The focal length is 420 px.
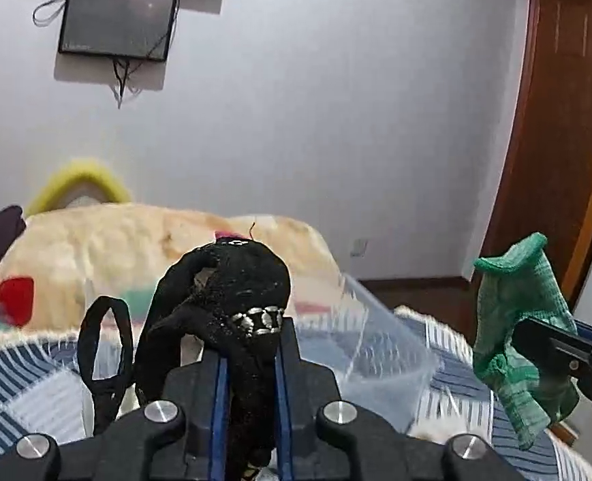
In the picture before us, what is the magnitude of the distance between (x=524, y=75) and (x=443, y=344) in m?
2.221

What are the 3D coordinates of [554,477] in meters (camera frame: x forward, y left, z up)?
(0.265, -0.226, -0.201)

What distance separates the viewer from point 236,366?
4.06 inches

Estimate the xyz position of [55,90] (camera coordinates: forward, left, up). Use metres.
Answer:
(1.247, 0.847, 0.534)

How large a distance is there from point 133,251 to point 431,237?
6.193 feet

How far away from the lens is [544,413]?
0.166 m

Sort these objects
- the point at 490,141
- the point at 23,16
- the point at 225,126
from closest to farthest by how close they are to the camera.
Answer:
the point at 23,16 → the point at 225,126 → the point at 490,141

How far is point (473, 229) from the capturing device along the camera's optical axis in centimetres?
242.1

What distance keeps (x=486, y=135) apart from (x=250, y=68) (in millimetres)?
1438

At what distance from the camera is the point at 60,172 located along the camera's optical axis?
136.4 cm

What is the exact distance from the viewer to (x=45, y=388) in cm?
28.7

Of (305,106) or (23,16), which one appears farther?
(305,106)

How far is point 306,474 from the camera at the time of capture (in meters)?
0.071

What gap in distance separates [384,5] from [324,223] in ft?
3.430

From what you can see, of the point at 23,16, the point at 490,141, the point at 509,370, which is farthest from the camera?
the point at 490,141

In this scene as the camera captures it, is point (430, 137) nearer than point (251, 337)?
No

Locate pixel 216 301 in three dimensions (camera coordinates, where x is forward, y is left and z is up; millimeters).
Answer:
(110, 21, -16)

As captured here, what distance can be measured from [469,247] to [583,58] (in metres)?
1.334

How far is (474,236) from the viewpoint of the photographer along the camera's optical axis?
2420 millimetres

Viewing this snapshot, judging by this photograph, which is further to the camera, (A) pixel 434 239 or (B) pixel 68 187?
(A) pixel 434 239

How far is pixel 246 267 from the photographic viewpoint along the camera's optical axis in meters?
0.119

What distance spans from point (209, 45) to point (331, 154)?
0.708m

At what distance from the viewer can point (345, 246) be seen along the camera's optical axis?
2.047 m
